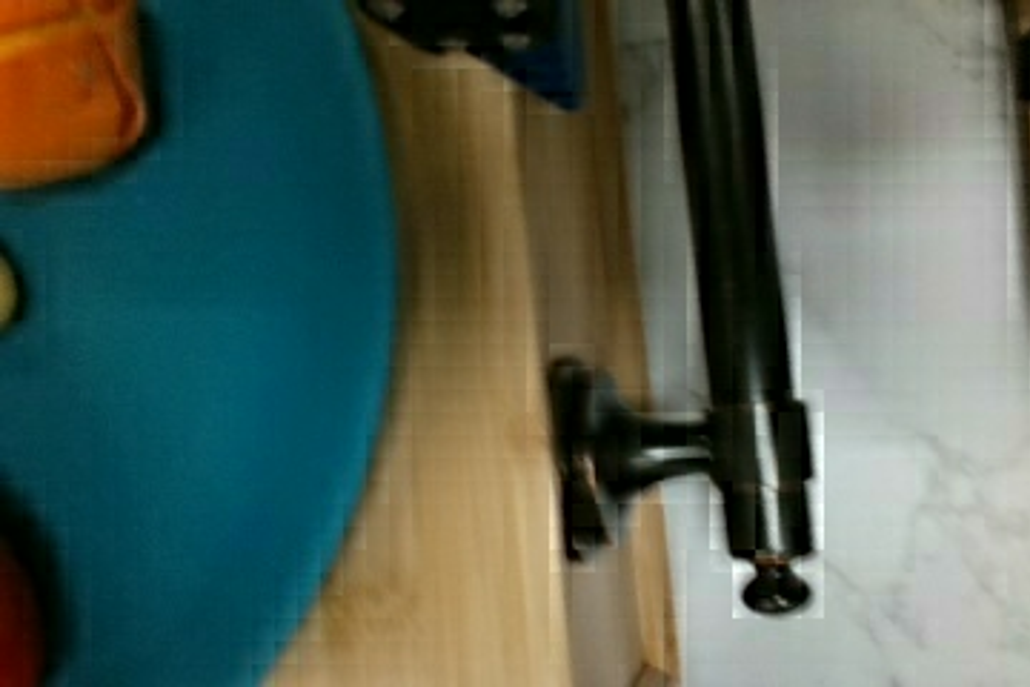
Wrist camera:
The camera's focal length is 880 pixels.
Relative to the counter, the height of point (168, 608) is 0.142 m.
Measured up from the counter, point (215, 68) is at 0.141 m.
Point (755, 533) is 0.092 m above the counter.
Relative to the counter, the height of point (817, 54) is 0.000 m.
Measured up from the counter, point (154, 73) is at 0.139 m.
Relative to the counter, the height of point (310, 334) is 0.145 m.
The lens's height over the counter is 0.305 m.
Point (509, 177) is 0.132 m above the counter.
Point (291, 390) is 0.144 m above the counter.
